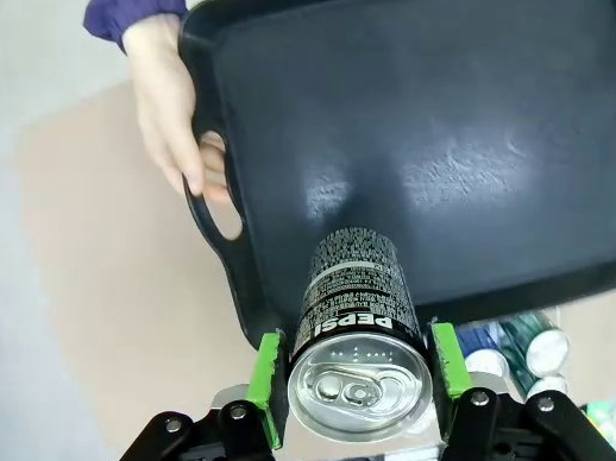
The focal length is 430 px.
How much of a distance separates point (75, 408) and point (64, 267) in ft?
5.48

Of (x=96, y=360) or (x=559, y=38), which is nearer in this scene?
(x=559, y=38)

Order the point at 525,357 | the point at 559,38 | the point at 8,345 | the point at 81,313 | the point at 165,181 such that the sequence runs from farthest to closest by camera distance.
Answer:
the point at 8,345, the point at 81,313, the point at 165,181, the point at 525,357, the point at 559,38

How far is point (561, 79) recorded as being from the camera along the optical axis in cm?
29.3

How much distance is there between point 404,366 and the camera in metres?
0.14

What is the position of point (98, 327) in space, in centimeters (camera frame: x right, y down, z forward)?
(-32.4, 14.8, 59.9)

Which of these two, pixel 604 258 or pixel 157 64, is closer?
pixel 157 64

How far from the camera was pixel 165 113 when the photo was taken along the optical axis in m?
0.29

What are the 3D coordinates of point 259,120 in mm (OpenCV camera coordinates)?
(-39, -88, 338)

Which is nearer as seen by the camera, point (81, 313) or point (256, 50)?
point (256, 50)

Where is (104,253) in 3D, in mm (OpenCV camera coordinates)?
(-294, 33, 574)

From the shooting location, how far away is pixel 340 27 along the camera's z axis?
0.31 metres

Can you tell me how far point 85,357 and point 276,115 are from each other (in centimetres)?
53.0

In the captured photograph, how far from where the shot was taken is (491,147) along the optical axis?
0.31 metres

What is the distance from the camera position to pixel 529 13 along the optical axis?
28.6 cm

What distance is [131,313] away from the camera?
0.59 m

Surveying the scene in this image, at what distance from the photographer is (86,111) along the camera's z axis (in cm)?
53.9

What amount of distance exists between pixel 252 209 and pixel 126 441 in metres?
0.55

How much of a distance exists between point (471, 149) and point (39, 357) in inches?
85.30

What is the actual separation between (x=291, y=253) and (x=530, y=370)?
27.0cm

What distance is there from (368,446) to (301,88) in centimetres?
50.9

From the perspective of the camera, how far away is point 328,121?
0.33 meters

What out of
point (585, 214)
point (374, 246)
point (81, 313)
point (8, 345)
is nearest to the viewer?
point (374, 246)
